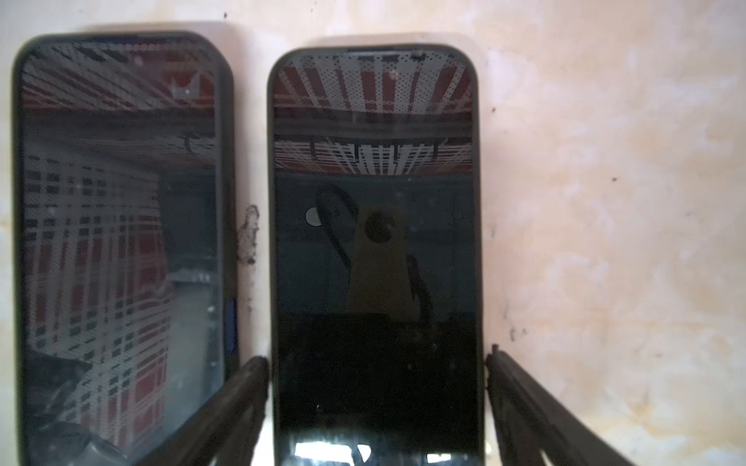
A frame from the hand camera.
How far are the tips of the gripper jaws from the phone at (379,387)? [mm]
4

